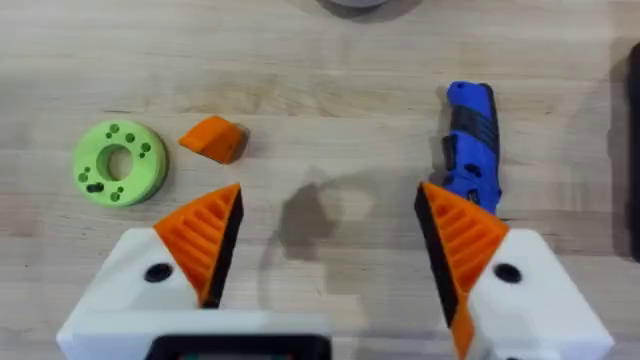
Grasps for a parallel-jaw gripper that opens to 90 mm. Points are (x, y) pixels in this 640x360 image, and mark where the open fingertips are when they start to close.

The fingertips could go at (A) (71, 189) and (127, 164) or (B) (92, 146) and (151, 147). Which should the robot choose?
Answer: A

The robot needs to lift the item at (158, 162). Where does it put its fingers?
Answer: [[111, 215], [123, 168]]

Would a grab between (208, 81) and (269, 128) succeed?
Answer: No

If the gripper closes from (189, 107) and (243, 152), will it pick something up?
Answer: Yes

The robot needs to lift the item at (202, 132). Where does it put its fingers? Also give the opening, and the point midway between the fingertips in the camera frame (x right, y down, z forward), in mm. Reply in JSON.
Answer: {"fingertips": [[192, 173], [229, 104]], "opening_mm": 70, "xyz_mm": [-103, -32, 330]}

